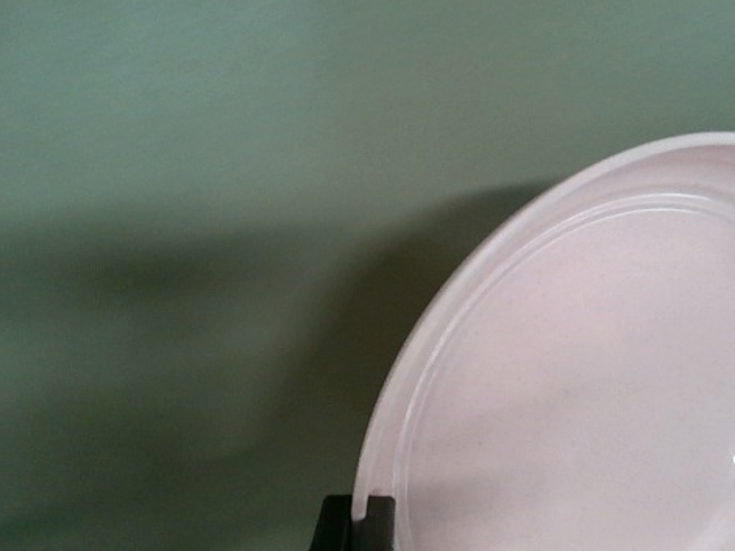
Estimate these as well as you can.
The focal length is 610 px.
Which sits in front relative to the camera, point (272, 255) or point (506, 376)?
point (506, 376)
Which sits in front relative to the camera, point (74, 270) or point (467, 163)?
point (74, 270)
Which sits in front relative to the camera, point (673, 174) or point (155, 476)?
point (673, 174)
